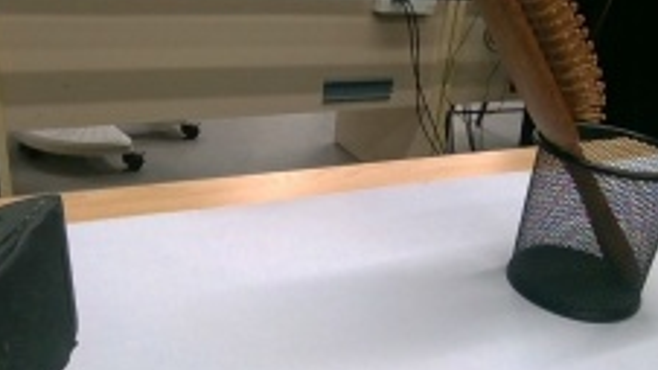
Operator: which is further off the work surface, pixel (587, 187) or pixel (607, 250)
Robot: Pixel (587, 187).
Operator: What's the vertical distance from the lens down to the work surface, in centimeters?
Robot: 21.2 cm.
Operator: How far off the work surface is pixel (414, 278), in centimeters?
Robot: 0.0 cm.
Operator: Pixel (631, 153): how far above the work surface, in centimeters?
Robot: 8.7 cm.
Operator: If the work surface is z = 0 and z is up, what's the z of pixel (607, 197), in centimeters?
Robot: 8.1 cm.
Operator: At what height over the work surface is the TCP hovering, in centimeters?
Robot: 16.2 cm.
